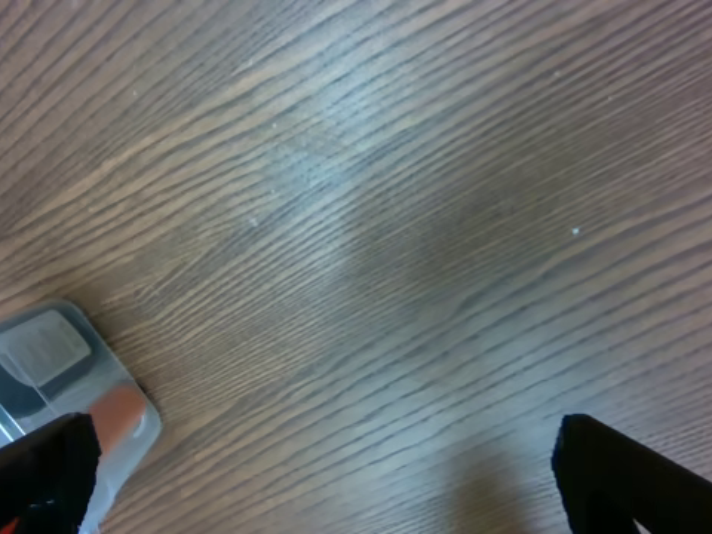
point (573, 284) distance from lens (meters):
0.26
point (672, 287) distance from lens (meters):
0.26
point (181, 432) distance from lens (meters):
0.31
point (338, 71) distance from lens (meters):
0.25
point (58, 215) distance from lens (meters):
0.28
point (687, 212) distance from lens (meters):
0.25
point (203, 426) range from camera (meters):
0.31
